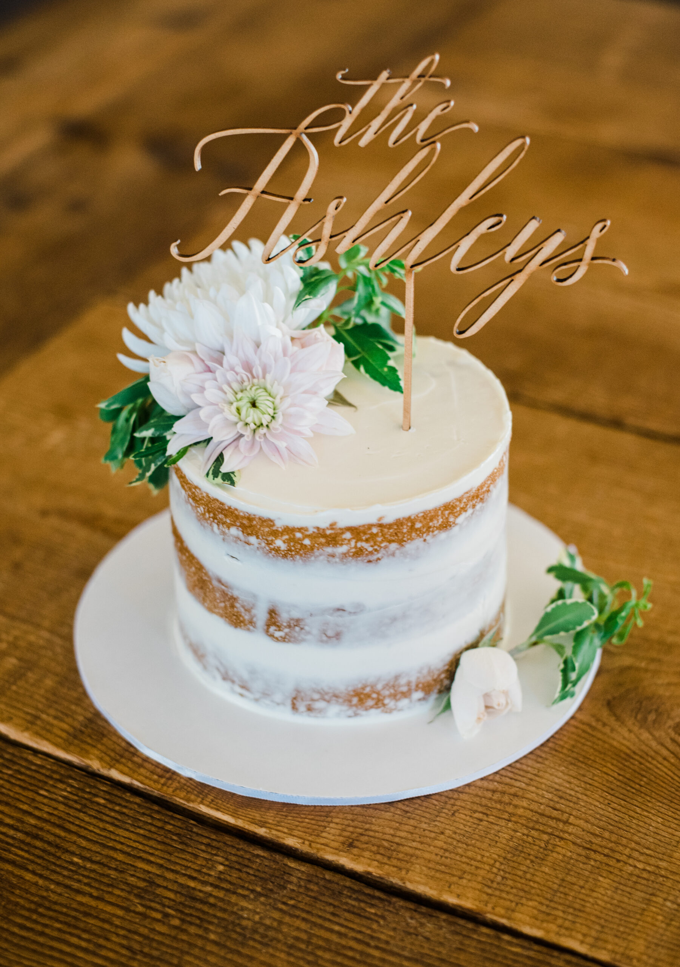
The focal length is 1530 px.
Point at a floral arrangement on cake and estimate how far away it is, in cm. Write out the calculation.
Pixel: (249, 360)
Opposite edges: (104, 456), (403, 273)
Size in pixels = √((403 − 104)² + (456 − 273)²) = 351 px
Actual size ≈ 15.2 cm
Depth = focal length × actual size ÷ size in pixels = 1530 × 15.2 ÷ 351 = 66.3 cm
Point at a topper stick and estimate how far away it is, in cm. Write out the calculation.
Pixel: (407, 348)
Opposite edges: (406, 429), (409, 269)
Size in pixels = √((409 − 406)² + (429 − 269)²) = 160 px
Actual size ≈ 7.1 cm
Depth = focal length × actual size ÷ size in pixels = 1530 × 7.1 ÷ 160 = 67.9 cm
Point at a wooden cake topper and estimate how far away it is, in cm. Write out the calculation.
Pixel: (394, 193)
Opposite edges: (208, 135), (626, 271)
Size in pixels = √((626 − 208)² + (271 − 135)²) = 440 px
Actual size ≈ 19.0 cm
Depth = focal length × actual size ÷ size in pixels = 1530 × 19.0 ÷ 440 = 66.1 cm
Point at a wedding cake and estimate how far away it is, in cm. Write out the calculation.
Pixel: (353, 550)
Opposite edges: (210, 681), (506, 408)
Size in pixels = √((506 − 210)² + (681 − 408)²) = 403 px
Actual size ≈ 17.8 cm
Depth = focal length × actual size ÷ size in pixels = 1530 × 17.8 ÷ 403 = 67.6 cm
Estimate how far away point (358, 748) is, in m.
0.69
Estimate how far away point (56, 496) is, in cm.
87.2
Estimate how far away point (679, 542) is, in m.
0.83
